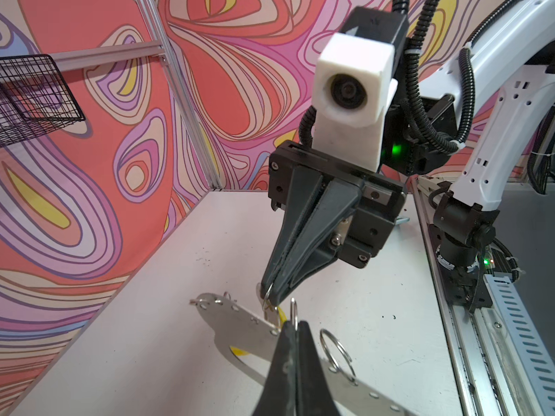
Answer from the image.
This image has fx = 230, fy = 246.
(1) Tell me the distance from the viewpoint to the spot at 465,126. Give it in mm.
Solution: Roughly 225 millimeters from the viewpoint.
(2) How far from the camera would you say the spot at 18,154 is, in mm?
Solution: I'd say 480 millimeters.
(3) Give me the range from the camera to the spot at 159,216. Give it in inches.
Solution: That's 30.0 inches.
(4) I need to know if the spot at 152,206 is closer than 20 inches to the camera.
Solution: Nope.
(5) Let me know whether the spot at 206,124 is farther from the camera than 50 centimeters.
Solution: Yep.
